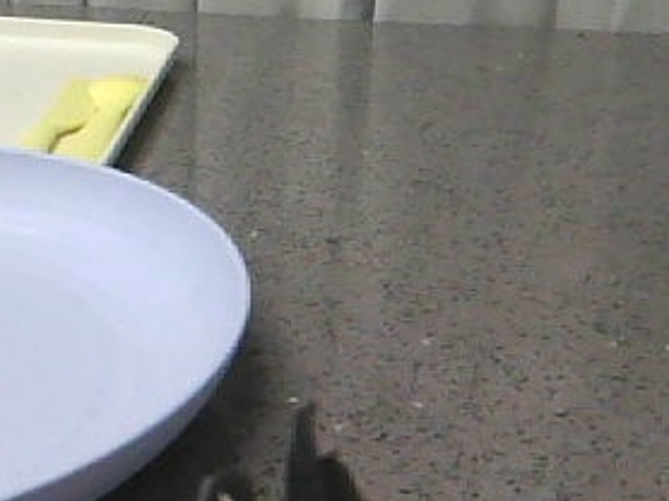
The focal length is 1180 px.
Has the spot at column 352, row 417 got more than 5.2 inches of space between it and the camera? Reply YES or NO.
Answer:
YES
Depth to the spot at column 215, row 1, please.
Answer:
Approximately 29.3 inches.
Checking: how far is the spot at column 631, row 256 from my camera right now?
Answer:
It's roughly 16.7 inches from the lens.
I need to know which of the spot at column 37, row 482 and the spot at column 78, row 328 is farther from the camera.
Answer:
The spot at column 78, row 328 sits farther back.
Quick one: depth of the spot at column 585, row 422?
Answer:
12.6 inches, roughly.
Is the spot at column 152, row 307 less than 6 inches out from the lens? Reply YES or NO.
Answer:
NO
